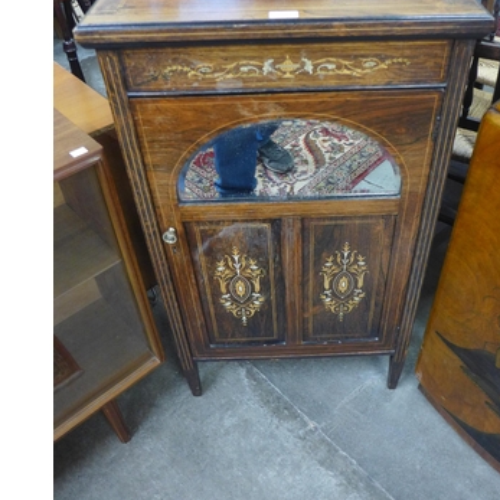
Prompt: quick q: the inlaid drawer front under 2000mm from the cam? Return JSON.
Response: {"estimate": true}

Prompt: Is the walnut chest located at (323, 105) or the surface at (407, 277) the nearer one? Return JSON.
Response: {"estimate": "walnut chest located at (323, 105)"}

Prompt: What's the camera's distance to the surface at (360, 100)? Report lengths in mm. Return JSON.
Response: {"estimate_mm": 1126}

